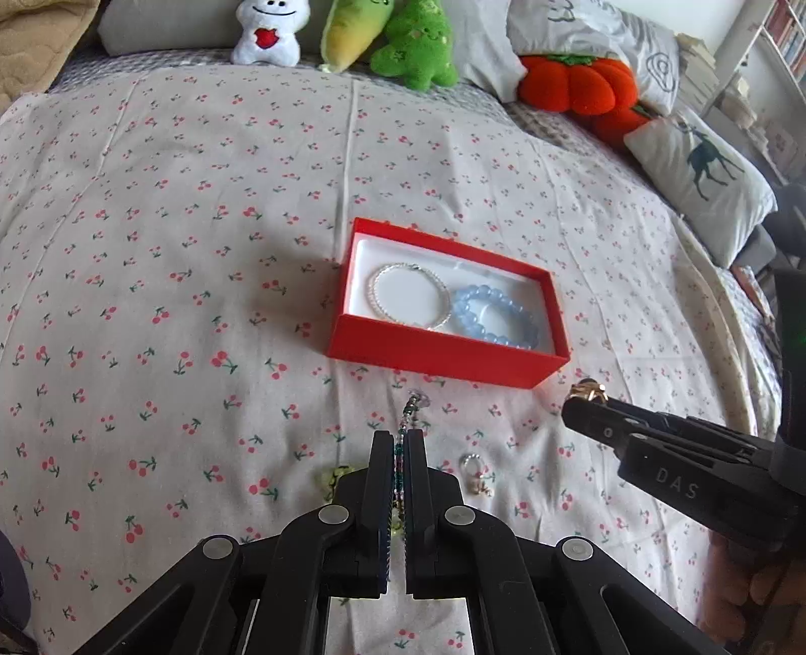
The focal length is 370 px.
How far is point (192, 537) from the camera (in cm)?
17.0
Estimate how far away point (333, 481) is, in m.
0.22
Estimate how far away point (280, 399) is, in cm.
23.3
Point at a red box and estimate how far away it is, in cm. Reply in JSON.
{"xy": [362, 339], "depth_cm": 24.7}
